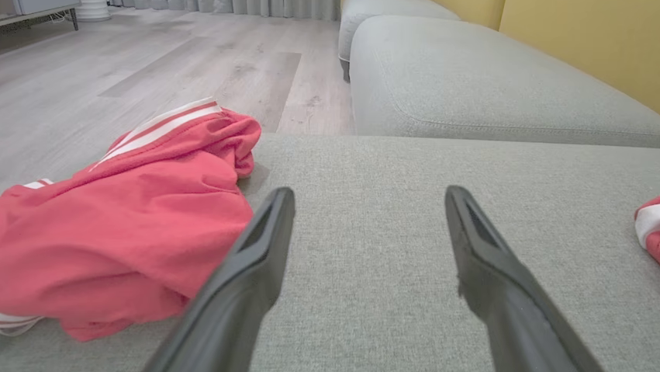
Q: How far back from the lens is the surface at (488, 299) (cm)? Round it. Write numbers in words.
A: Eight centimetres.
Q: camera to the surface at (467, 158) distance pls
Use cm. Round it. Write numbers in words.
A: Thirty-nine centimetres.
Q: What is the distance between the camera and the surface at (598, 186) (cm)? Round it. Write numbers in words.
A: Thirty-four centimetres.
